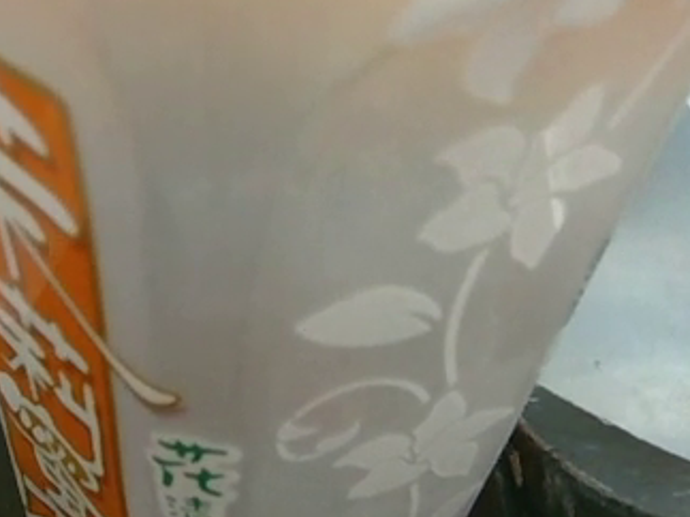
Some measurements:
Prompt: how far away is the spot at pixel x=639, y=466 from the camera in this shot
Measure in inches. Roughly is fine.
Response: I'd estimate 3 inches.

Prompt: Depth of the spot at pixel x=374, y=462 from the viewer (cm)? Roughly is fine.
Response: About 7 centimetres from the camera.

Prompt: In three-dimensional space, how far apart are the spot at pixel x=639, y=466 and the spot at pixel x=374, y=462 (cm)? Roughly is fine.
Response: About 3 centimetres.

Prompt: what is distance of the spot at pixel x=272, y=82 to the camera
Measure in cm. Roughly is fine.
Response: 5 centimetres, roughly.

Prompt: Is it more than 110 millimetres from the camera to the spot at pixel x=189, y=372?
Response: no

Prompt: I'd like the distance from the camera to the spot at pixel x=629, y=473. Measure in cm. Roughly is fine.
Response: Somewhere near 8 centimetres.

